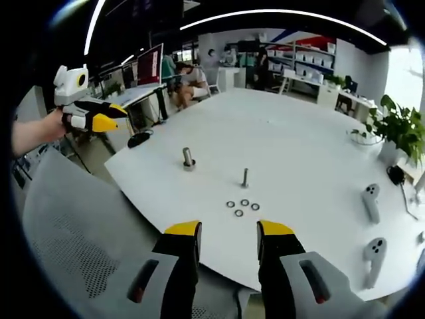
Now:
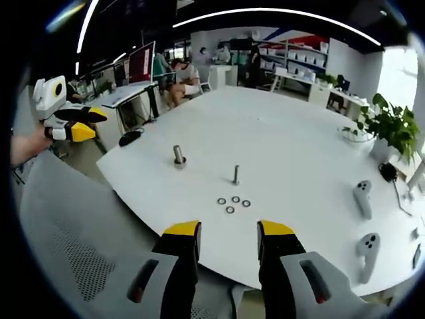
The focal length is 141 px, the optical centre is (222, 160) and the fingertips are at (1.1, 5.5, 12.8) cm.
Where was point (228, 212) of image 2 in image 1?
[237, 215]
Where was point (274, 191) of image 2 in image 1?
[283, 194]
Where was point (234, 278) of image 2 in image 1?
[239, 280]
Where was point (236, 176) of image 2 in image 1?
[246, 179]
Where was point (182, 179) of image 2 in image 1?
[191, 182]
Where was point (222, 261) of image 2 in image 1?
[228, 264]
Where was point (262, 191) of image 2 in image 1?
[271, 194]
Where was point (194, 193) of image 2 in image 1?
[202, 196]
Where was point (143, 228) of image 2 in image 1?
[151, 230]
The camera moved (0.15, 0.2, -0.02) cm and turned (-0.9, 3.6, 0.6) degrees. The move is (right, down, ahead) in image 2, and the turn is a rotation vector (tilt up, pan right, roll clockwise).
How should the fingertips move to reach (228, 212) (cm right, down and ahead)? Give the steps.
Match in image 1: (237, 215)
Lens distortion: small
Without the rotation = (237, 215) rotated by (0.9, -3.6, -0.6) degrees = (229, 212)
Disparity in x = 229 - 228 = 1 px, too small to triangulate
Depth by eye ≈ 28.3 cm
Right of the camera ≈ 1.2 cm
Down from the camera ≈ 11.0 cm
Offset = (right, down, depth) - fingertips = (1.2, 11.0, 28.3) - (1.1, 5.5, 12.8) = (0.1, 5.5, 15.5) cm
Between the fingers? no
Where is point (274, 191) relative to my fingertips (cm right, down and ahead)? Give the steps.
Match in image 1: (283, 194)
Lens distortion: small
Without the rotation = (283, 194) rotated by (0.9, -3.6, -0.6) degrees = (273, 190)
Disparity in x = 273 - 274 = -1 px, too small to triangulate
Depth by eye ≈ 31.9 cm
Right of the camera ≈ 12.5 cm
Down from the camera ≈ 7.5 cm
Offset = (right, down, depth) - fingertips = (12.5, 7.5, 31.9) - (1.1, 5.5, 12.8) = (11.4, 2.0, 19.1) cm
Between the fingers? no
